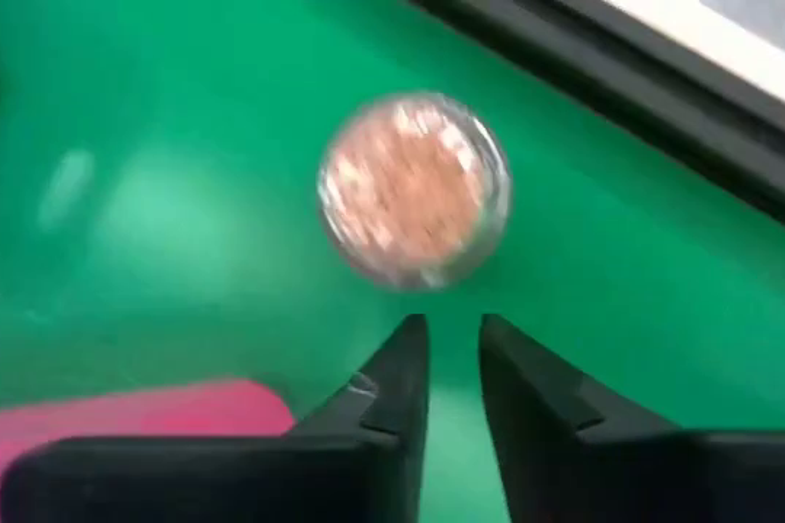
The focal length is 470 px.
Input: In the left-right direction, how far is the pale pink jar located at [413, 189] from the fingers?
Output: Left by 1.1cm
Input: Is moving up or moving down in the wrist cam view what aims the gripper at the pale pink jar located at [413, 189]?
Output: Up
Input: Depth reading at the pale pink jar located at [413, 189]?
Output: 7.8cm
